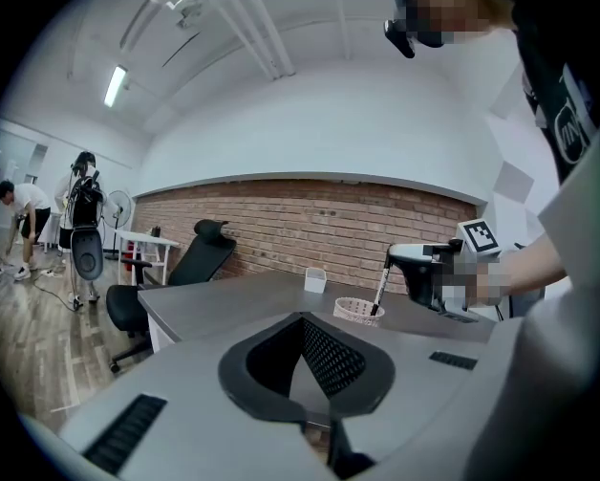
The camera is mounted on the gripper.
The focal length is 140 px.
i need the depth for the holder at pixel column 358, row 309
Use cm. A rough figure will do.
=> Around 27 centimetres
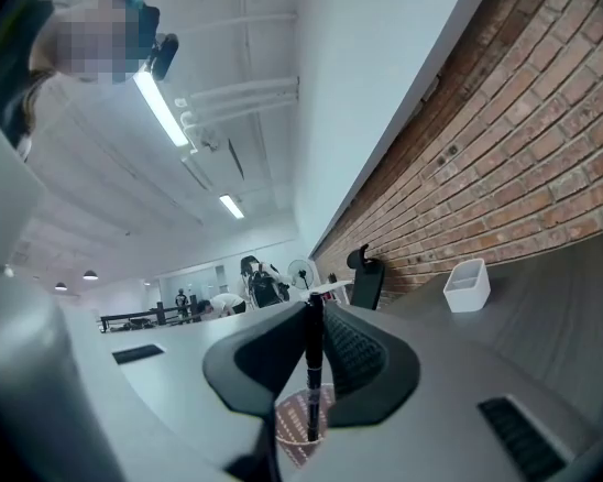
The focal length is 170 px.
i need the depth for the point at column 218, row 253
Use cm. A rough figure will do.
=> Around 487 centimetres
